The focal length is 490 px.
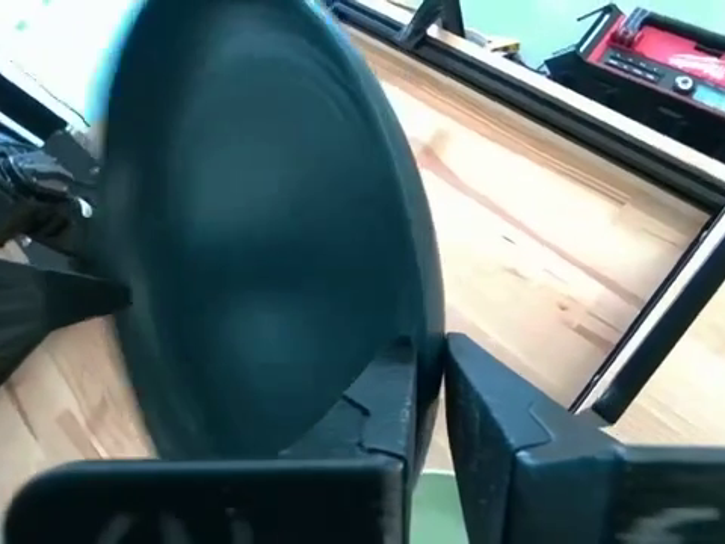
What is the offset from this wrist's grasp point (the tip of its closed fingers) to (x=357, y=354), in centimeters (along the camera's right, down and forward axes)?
(-1.7, 0.5, 3.3)

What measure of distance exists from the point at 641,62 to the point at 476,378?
110.3 cm

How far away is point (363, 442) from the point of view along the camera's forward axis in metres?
0.061

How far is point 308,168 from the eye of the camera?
14.7 centimetres

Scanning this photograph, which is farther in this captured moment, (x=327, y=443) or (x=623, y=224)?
(x=623, y=224)

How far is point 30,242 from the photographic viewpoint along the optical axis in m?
0.483

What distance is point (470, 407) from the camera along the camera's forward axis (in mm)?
77

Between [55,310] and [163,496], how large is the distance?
215mm

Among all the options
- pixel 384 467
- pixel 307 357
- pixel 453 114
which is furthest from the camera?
pixel 453 114

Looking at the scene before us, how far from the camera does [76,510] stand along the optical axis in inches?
1.40

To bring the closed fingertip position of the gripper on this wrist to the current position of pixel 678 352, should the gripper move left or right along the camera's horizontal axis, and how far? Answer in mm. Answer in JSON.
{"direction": "right", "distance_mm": 193}

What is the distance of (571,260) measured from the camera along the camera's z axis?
39.8 cm

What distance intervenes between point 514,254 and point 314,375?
0.988 feet

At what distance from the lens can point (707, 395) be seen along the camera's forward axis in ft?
0.979

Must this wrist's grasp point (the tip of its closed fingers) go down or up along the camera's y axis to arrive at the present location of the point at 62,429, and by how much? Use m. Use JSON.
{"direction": "down", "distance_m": 0.134}

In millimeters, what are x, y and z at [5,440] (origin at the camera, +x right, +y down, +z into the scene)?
(-356, 168, 499)

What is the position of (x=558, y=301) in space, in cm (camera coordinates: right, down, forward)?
(15.9, 2.4, 39.0)

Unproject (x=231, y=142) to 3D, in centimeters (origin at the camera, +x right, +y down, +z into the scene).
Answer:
(-4.4, -4.4, 16.8)

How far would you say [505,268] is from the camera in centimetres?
41.2

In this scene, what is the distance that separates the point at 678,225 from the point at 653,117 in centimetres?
73.2

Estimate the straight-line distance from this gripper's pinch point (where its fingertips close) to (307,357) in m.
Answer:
0.060

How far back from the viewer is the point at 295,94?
0.470ft

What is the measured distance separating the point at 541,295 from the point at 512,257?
0.133ft

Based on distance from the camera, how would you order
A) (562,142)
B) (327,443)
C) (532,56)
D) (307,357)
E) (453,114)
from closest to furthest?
(327,443) < (307,357) < (562,142) < (453,114) < (532,56)

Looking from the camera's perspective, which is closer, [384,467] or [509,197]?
[384,467]

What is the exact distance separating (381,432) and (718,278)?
202mm

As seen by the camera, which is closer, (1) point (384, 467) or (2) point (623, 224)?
(1) point (384, 467)
